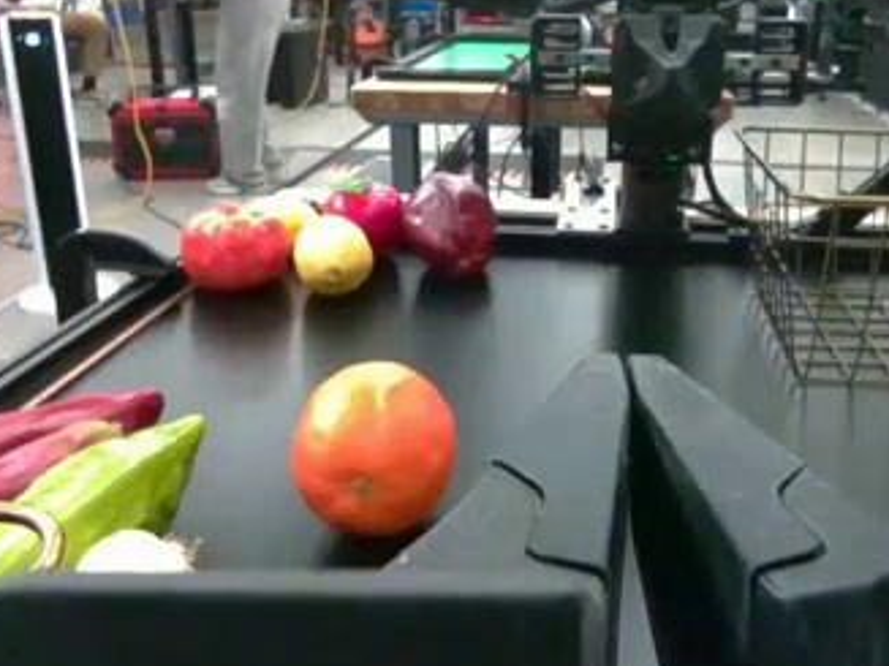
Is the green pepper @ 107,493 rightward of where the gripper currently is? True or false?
false

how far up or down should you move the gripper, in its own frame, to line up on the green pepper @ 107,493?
6.1 inches down

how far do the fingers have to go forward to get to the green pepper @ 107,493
7.7 inches

